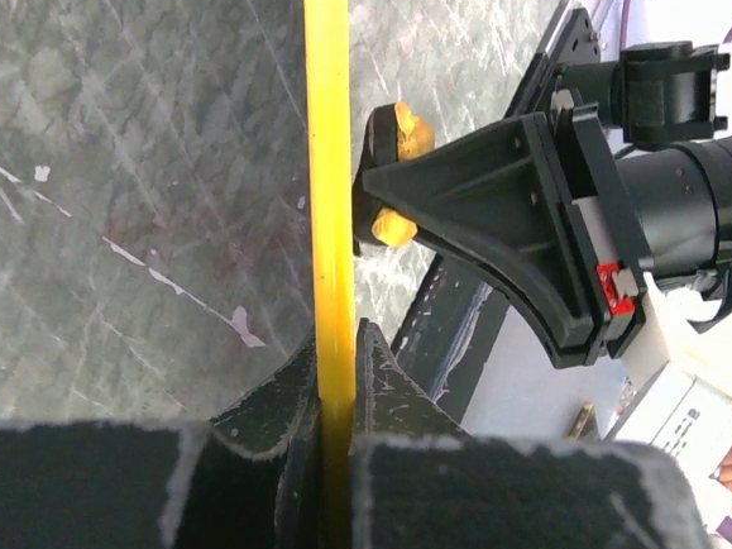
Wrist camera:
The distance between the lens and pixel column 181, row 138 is 278 mm.
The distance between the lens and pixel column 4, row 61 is 221 mm.
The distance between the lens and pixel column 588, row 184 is 211 mm.
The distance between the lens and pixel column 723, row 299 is 222 mm.
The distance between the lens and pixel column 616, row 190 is 202 mm.
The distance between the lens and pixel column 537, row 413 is 608 mm.
